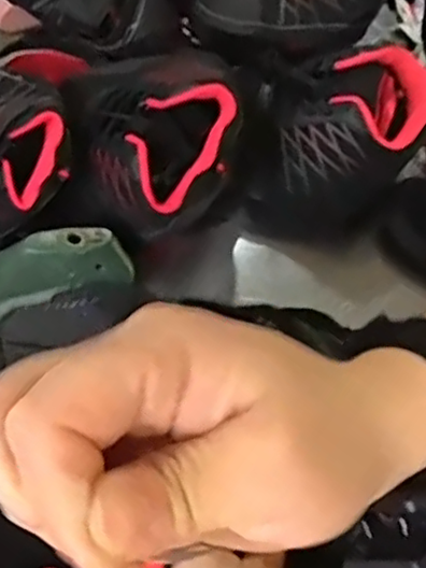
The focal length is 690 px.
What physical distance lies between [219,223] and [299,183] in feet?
0.284

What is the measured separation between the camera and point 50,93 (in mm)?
667

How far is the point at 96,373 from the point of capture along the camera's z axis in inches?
5.88

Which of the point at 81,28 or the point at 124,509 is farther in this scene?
the point at 81,28

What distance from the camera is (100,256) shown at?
1.993 feet

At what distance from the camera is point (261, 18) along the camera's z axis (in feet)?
2.269

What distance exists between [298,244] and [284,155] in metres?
0.084

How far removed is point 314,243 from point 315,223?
2.1 centimetres

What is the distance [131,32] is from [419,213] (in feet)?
1.114

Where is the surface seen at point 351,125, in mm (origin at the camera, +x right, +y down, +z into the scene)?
(118, -131, 616)

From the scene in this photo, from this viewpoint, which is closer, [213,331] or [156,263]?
[213,331]

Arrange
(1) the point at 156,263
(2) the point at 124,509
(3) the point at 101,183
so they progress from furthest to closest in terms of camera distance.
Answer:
(1) the point at 156,263
(3) the point at 101,183
(2) the point at 124,509

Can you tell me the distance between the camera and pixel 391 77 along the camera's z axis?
2.183 ft

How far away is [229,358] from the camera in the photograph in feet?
0.511

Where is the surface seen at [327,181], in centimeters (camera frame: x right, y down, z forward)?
(10.4, -8.9, 64.4)

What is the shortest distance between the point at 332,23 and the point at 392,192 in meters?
0.160

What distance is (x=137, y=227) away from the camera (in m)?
0.628

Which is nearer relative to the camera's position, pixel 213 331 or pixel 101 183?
pixel 213 331

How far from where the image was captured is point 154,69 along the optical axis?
65.1 centimetres

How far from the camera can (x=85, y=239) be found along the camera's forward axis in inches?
23.83

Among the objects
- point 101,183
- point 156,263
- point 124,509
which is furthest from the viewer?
point 156,263

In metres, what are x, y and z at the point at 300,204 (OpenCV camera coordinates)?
(0.082, -0.070, 0.661)

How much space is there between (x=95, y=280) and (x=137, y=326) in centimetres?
45.4
